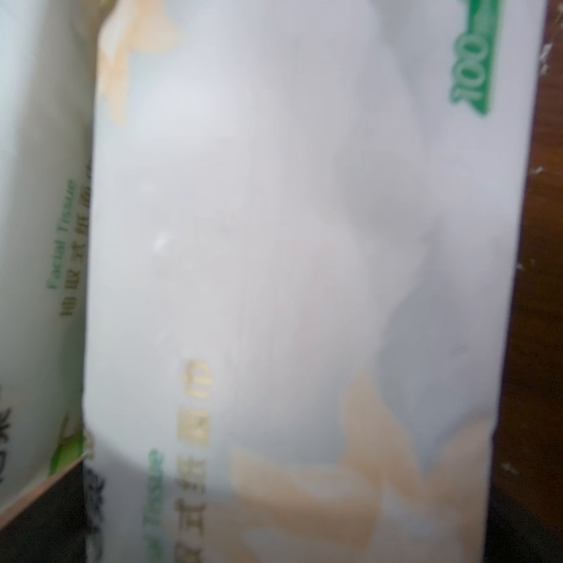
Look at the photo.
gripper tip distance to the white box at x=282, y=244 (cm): 6.8
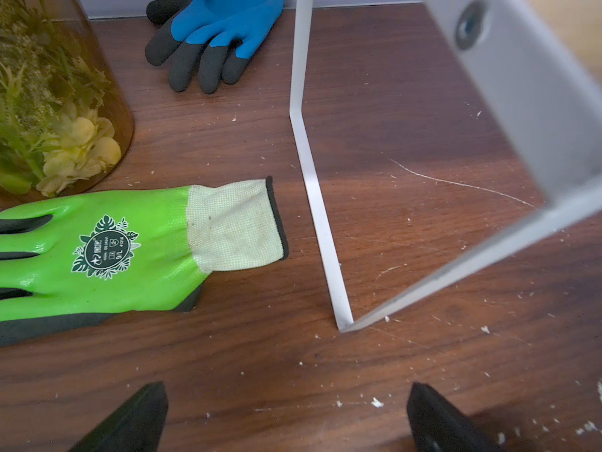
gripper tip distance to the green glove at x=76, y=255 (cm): 16.5
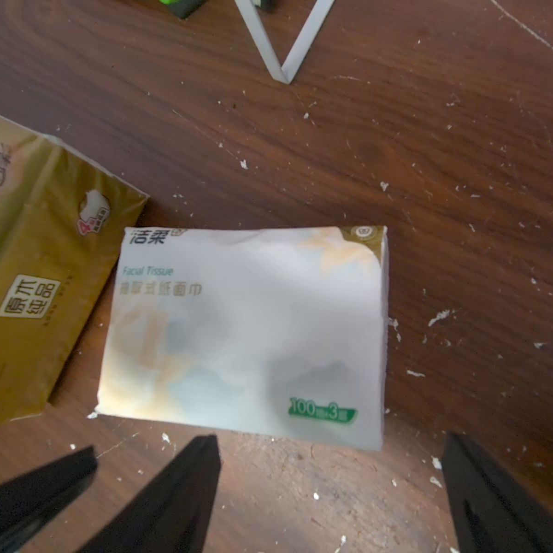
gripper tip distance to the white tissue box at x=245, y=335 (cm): 6.3
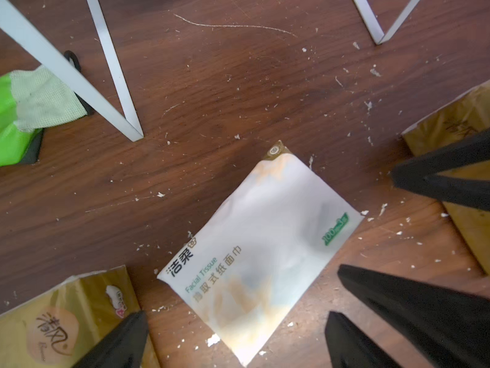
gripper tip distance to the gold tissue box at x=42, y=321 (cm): 11.5
